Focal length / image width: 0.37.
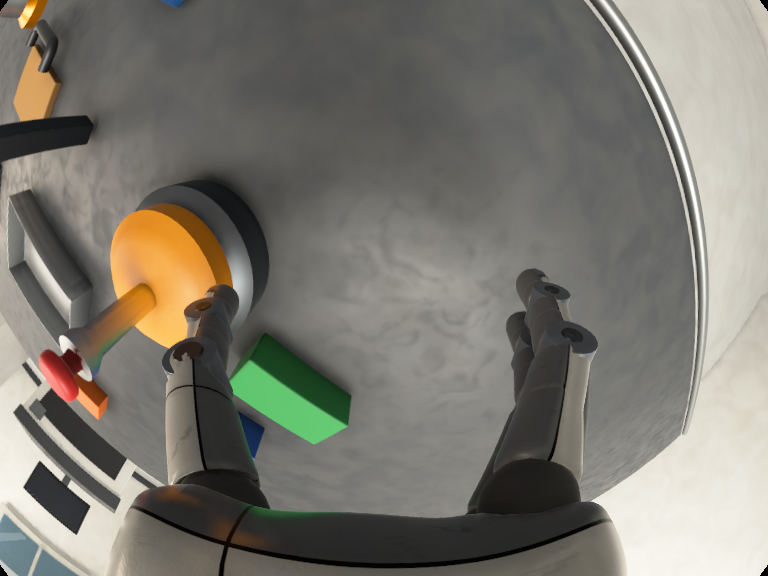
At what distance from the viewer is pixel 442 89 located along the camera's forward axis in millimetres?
146

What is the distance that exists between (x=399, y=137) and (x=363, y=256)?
8.3 cm

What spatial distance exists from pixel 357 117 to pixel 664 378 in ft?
1.742

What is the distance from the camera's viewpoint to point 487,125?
155 millimetres

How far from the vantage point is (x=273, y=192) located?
0.175m

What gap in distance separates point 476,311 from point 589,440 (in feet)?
1.158

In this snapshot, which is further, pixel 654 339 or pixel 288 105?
pixel 654 339

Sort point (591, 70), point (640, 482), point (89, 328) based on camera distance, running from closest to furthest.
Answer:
point (89, 328) < point (591, 70) < point (640, 482)

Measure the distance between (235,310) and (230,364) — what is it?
0.517 ft

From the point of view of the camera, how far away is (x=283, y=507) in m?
0.409

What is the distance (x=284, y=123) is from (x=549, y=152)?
0.589 feet

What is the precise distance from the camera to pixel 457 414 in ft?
0.884

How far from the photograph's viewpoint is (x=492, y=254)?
19.4cm

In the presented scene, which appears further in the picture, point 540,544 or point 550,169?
point 550,169

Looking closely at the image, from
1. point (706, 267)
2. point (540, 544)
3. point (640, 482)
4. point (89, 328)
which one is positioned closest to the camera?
point (540, 544)

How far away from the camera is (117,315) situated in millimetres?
100

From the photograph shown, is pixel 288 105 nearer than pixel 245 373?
Yes

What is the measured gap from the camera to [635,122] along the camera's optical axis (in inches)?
5.52

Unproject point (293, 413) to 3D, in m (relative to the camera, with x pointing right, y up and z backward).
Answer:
(-0.075, -0.105, -0.214)

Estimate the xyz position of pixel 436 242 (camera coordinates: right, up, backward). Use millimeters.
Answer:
(36, 31, -191)

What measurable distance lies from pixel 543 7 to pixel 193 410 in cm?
28.5

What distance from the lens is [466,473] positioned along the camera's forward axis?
1.092ft

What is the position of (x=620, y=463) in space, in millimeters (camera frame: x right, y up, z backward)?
(536, -398, -399)
